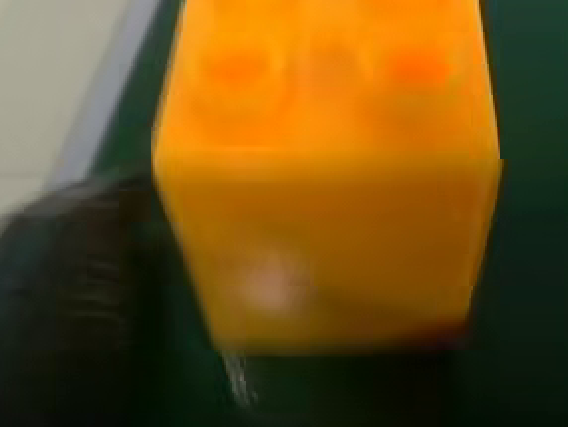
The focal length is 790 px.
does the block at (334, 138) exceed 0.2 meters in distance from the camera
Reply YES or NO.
NO
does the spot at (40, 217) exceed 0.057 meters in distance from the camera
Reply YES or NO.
YES
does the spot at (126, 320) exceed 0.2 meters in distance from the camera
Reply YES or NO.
NO
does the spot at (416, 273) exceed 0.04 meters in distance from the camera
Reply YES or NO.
YES
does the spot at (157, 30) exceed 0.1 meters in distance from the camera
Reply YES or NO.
YES
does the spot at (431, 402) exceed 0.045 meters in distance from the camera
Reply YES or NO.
YES
